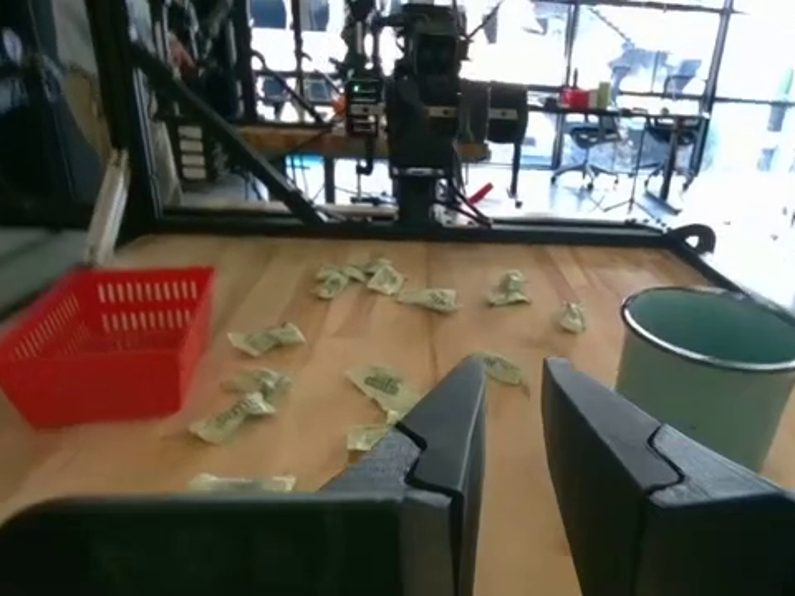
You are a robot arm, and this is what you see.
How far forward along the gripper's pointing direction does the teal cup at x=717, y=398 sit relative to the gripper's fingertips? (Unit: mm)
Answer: Close to 156 mm.
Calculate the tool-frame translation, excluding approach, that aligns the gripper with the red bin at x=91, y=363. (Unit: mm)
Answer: In the tool frame, pointing the fingers straight at the red bin at x=91, y=363 calls for a shift of 243 mm to the left and 98 mm down.
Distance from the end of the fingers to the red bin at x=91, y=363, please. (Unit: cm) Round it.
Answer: approx 33 cm
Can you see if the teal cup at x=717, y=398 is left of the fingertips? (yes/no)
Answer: No
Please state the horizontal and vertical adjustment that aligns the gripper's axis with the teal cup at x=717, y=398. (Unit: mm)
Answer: Move the gripper 121 mm to the right and 98 mm down.
